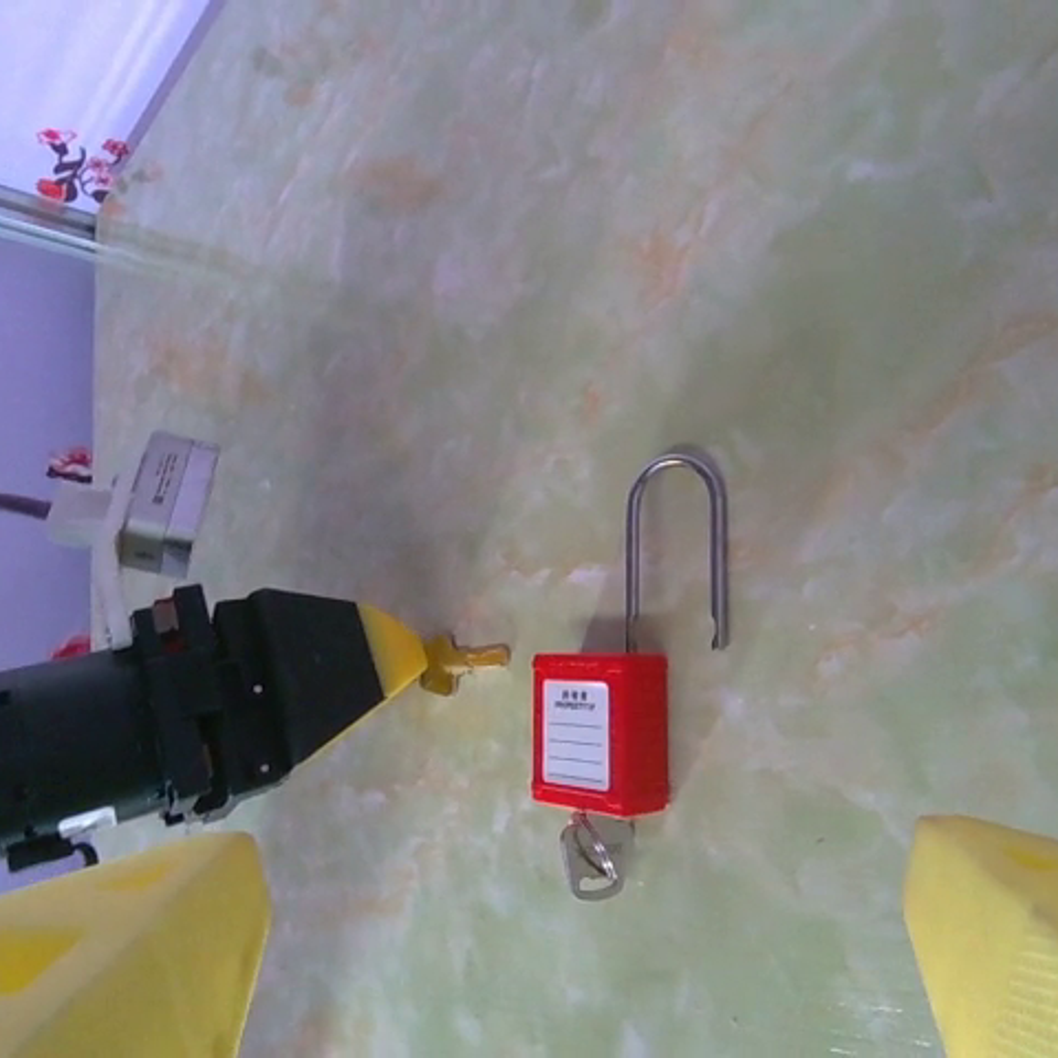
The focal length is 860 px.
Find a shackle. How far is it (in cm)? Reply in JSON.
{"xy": [677, 457], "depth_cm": 25.7}
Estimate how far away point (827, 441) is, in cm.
22.3
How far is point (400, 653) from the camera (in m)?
0.31
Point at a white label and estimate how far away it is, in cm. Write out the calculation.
Pixel: (574, 706)
Edges: (576, 682), (576, 785)
Span in the image = 785 − 682 = 103 px
Physical span ≈ 3.0 cm
Depth = focal length × physical span ÷ span in the image = 860 × 3.0 ÷ 103 = 25.0 cm
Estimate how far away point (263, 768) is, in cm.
26.8
